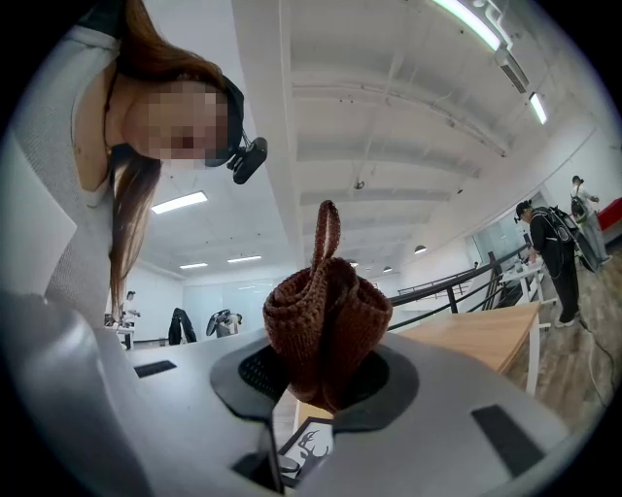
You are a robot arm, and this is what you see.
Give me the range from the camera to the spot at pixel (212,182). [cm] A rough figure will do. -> 277cm
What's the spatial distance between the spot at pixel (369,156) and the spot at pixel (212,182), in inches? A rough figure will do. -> 139in
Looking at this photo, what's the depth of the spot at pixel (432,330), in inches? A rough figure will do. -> 31in
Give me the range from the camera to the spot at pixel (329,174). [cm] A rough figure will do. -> 319cm
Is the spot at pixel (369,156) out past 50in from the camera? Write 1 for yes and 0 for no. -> 1
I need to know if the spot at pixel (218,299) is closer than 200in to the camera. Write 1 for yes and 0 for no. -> 0
